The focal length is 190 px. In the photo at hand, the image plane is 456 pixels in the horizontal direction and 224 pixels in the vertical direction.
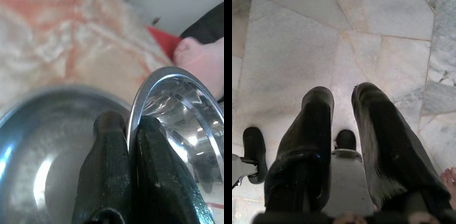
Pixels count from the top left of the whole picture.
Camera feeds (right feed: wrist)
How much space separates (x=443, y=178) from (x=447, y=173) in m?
0.019

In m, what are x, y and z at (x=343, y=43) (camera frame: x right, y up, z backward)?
(-0.002, 0.240, -0.662)

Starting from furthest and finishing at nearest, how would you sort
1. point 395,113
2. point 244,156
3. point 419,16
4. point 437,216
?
1. point 419,16
2. point 244,156
3. point 395,113
4. point 437,216

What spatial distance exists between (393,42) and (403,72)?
11.2 cm

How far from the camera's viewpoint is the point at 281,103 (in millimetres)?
657

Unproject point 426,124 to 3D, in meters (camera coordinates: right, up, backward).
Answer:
(0.291, -0.045, -0.674)

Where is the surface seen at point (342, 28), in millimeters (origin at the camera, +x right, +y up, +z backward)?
(-5, 297, -661)

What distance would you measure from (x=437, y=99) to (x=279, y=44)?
0.593 metres

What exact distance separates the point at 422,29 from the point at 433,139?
0.391m

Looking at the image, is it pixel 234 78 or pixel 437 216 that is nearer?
pixel 437 216

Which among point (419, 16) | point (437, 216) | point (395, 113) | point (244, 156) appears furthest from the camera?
point (419, 16)

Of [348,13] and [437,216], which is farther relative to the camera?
[348,13]

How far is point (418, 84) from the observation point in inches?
26.45

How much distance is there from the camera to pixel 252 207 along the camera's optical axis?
26.04 inches

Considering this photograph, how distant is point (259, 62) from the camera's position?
0.655m

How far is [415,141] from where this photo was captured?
0.286ft

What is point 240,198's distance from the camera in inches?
26.07

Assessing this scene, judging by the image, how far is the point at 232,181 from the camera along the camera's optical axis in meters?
0.427

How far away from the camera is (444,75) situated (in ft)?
2.211

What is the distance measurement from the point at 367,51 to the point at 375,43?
3.8cm

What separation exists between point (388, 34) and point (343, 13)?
177 mm

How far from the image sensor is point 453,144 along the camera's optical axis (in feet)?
2.215
